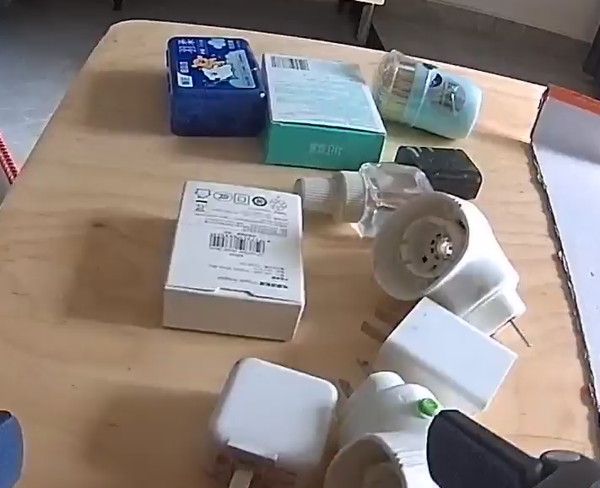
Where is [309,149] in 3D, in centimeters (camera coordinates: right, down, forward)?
(0.6, -5.5, 36.8)

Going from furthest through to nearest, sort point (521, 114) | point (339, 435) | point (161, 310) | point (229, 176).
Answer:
1. point (521, 114)
2. point (229, 176)
3. point (161, 310)
4. point (339, 435)

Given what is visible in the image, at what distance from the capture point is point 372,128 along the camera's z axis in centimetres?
36.7

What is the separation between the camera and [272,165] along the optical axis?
37.1cm

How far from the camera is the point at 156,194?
33.3 cm

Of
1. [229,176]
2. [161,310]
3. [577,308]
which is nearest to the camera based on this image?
[161,310]

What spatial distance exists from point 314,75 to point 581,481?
35.3 centimetres

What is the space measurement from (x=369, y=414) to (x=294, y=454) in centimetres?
2.8

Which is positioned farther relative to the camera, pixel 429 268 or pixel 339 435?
pixel 429 268

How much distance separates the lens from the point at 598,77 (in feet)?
5.256

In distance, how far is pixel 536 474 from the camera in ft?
0.321

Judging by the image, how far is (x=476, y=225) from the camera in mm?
266

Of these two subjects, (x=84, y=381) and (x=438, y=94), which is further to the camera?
(x=438, y=94)

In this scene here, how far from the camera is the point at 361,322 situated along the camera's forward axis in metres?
0.283

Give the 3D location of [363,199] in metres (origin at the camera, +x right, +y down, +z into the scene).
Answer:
(0.033, -0.023, 0.324)

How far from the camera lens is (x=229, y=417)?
204mm

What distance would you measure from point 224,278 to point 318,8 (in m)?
1.488

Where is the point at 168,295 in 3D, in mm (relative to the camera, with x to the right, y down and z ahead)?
(-52, 20, 249)

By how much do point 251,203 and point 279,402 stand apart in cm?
11.3

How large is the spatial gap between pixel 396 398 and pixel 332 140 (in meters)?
0.197

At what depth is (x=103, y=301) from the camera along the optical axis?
26.8 centimetres

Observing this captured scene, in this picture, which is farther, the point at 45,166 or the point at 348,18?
the point at 348,18

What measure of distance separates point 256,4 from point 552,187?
4.327 feet
